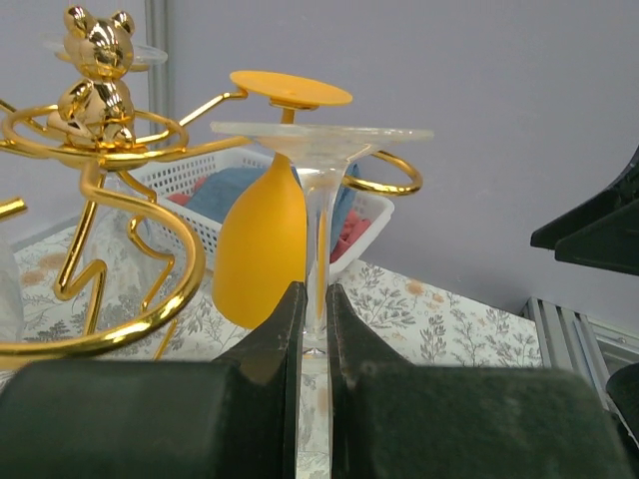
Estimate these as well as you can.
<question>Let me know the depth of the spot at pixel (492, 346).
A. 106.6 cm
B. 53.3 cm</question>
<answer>B</answer>
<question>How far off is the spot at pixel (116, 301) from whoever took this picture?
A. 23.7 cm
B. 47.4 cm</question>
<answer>B</answer>
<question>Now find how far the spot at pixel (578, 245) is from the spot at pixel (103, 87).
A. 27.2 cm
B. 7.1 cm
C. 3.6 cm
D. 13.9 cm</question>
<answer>A</answer>
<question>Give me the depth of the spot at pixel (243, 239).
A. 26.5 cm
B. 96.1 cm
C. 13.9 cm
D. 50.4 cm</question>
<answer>A</answer>
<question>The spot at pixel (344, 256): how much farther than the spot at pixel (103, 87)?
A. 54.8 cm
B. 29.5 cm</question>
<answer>B</answer>
